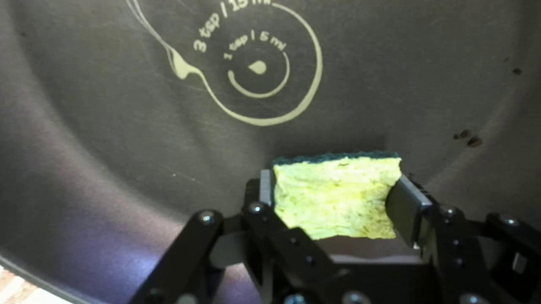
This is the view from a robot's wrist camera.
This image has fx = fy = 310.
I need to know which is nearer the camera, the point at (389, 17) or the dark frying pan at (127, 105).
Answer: The point at (389, 17).
